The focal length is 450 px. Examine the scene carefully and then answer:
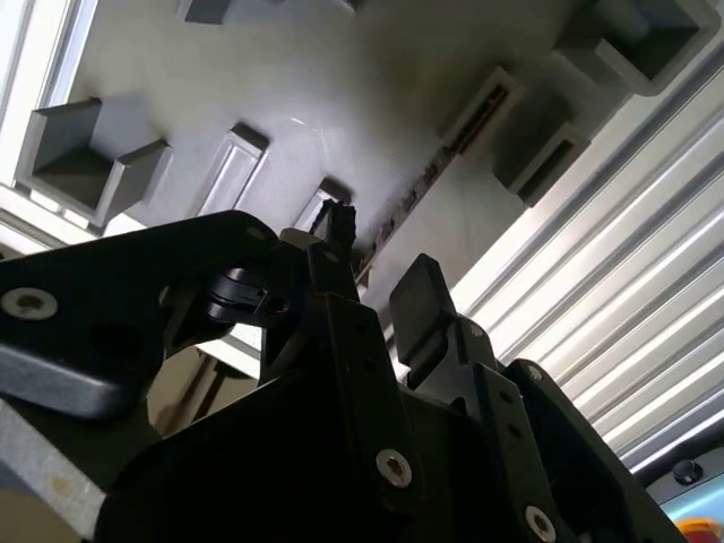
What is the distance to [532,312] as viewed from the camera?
0.255 m

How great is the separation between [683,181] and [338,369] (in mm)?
220

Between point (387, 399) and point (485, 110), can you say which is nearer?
point (387, 399)

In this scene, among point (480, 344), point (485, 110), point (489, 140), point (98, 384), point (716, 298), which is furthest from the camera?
point (716, 298)

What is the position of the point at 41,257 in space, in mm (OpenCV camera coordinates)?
(-53, -2, 73)

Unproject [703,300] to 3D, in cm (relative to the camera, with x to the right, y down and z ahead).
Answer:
(19.0, 1.6, 24.6)

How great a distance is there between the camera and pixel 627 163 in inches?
8.36

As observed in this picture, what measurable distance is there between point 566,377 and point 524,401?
193 millimetres

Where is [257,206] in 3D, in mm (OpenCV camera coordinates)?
(-51, -32, 221)

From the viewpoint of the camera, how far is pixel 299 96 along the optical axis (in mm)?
197

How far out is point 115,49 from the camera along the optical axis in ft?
0.629

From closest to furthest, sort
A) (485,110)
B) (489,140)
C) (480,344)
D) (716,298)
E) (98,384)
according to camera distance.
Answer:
(98,384), (480,344), (485,110), (489,140), (716,298)

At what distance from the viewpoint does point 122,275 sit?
78 mm

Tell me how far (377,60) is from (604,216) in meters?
0.137

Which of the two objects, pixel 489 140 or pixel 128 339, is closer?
pixel 128 339

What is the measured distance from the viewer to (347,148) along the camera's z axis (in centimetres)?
20.6

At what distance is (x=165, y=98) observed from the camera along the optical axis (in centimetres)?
20.0

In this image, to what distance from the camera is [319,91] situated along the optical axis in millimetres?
195

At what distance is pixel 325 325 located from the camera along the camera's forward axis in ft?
0.291

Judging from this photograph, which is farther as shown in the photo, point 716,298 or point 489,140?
point 716,298

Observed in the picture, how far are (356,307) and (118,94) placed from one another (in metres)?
0.175

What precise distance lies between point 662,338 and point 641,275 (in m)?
0.048

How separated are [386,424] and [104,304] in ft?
0.160
